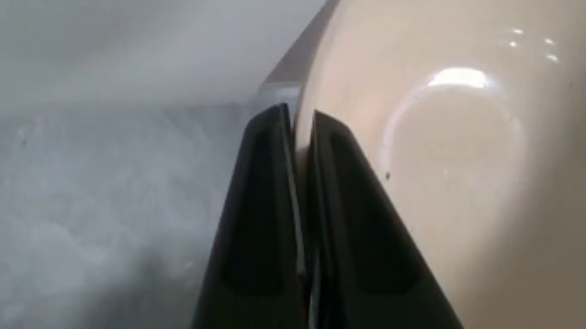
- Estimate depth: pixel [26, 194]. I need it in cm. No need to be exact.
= 70
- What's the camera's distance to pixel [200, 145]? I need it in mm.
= 775
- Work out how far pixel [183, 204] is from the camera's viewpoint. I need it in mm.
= 759
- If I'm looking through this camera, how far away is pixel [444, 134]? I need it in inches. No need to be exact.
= 7
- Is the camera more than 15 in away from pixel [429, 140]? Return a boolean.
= False
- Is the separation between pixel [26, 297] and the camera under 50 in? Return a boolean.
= True
